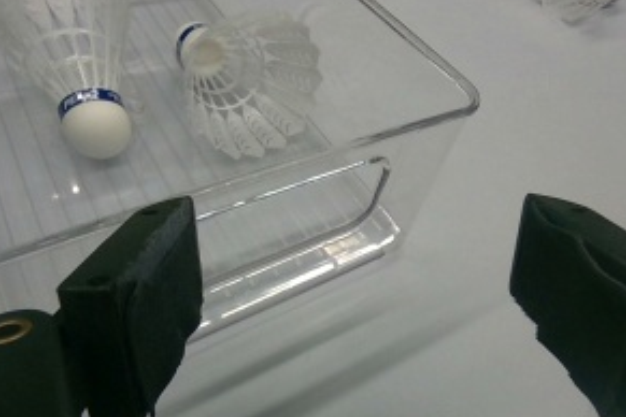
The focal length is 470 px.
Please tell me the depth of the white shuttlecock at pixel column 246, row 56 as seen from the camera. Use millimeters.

around 230 mm

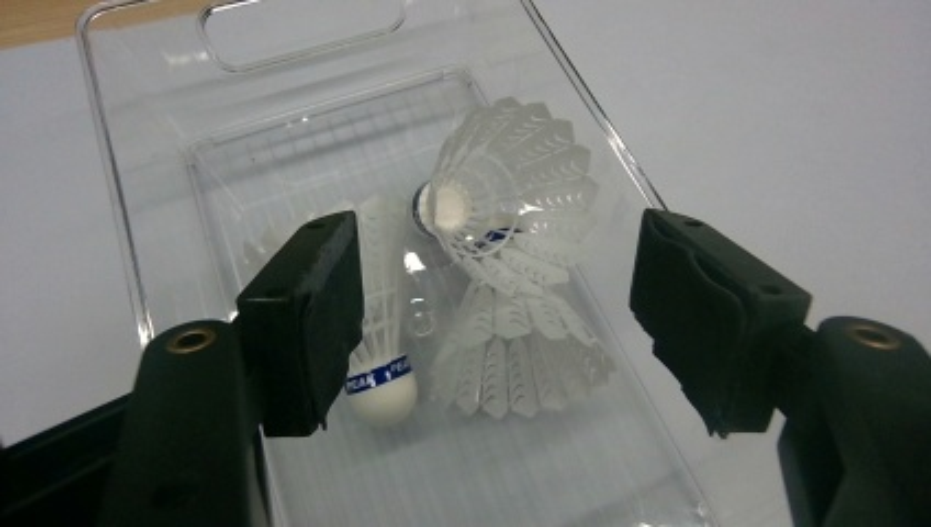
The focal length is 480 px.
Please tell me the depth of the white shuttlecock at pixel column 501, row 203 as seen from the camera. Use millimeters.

around 182 mm

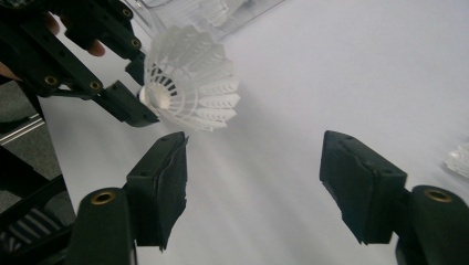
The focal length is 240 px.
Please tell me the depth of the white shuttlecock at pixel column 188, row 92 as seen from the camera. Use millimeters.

around 167 mm

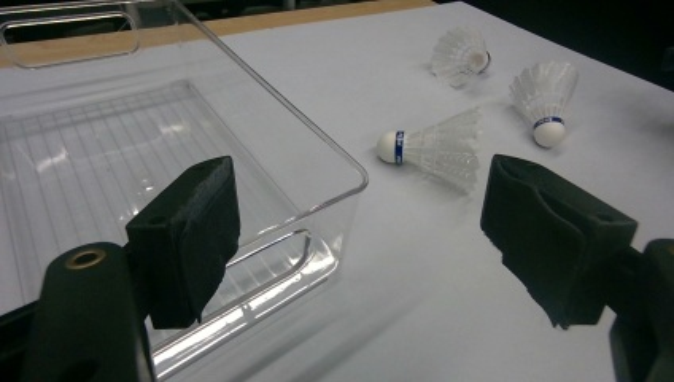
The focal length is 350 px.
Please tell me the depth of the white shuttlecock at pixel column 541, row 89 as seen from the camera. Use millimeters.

around 342 mm

